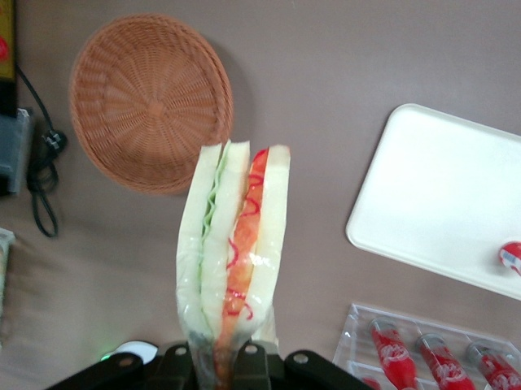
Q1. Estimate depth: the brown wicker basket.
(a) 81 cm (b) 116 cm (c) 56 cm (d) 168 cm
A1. (c)

